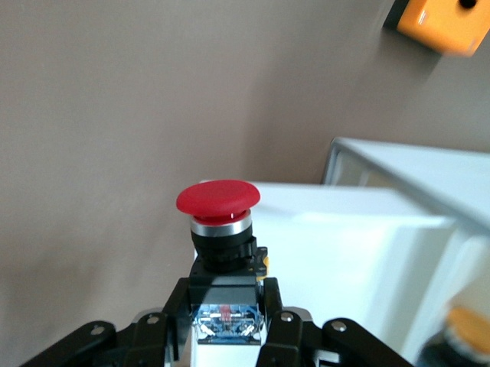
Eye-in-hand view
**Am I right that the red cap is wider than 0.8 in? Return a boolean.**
true

